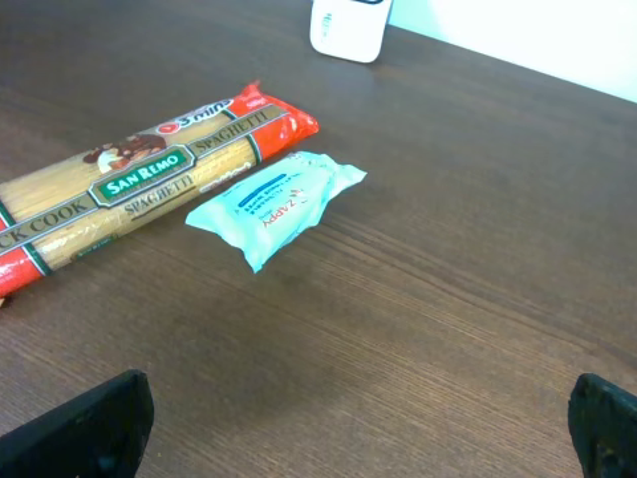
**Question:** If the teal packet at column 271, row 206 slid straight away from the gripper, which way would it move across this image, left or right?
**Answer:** Left.

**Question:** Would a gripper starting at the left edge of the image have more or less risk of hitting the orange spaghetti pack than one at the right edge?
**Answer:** More.

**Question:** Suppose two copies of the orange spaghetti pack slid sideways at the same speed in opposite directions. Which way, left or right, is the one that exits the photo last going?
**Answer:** Right.

